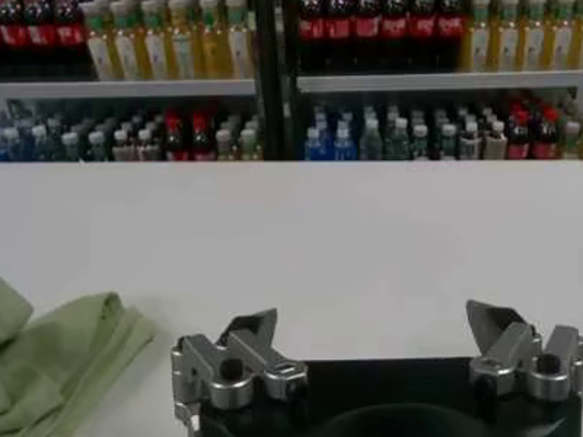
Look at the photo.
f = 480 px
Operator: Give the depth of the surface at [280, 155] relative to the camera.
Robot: It's about 52.2 in away.
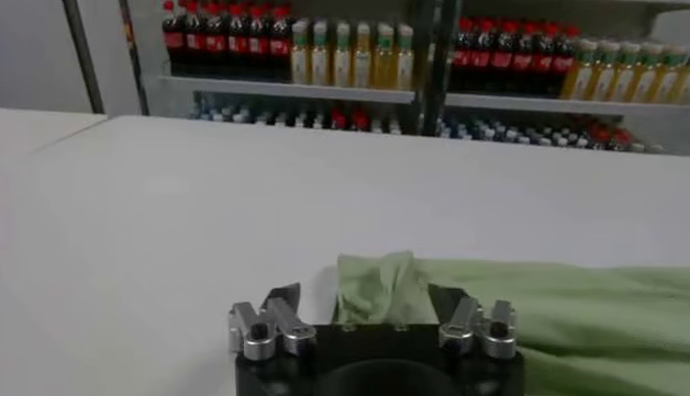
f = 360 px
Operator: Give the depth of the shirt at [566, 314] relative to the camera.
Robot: It's about 10.2 in away.
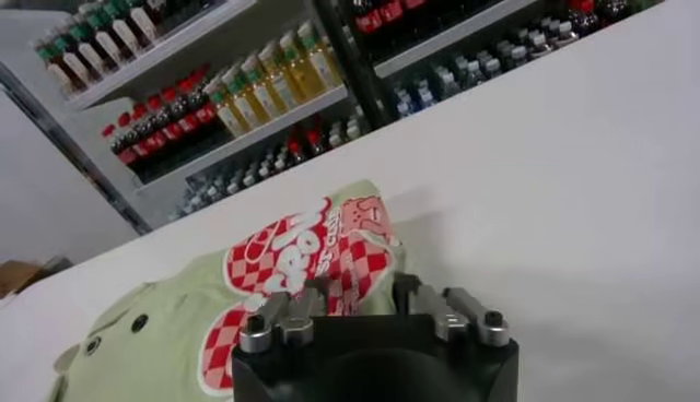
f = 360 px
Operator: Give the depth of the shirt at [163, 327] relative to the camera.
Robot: It's about 9.8 in away.
